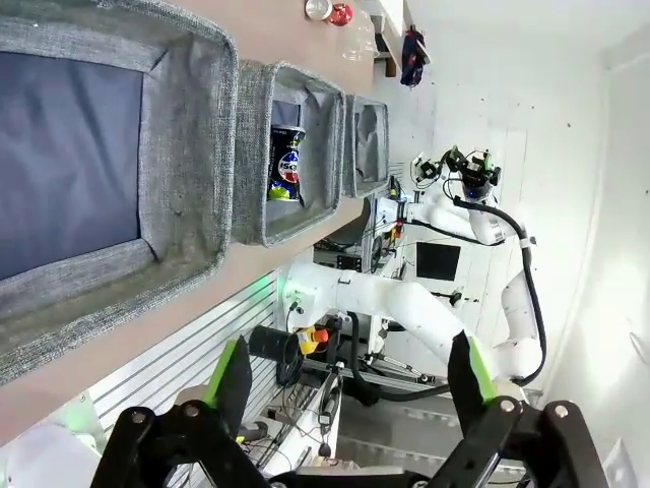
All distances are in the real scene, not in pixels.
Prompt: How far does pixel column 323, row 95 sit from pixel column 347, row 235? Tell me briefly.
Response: About 108.7 centimetres.

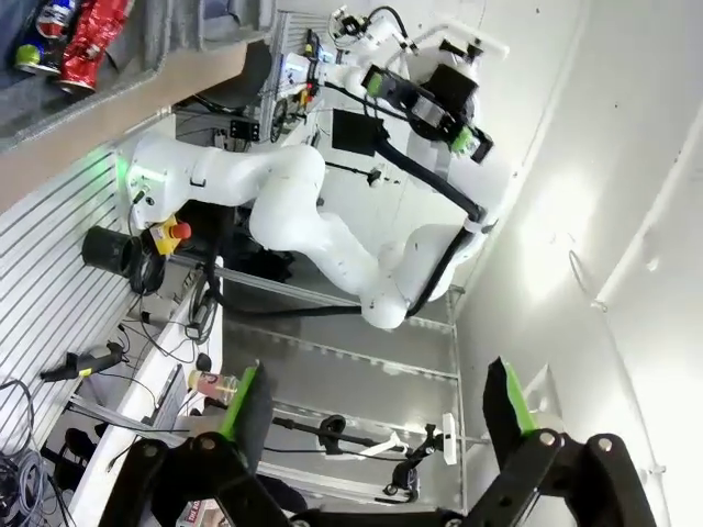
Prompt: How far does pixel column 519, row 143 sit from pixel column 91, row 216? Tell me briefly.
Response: About 339.9 centimetres.

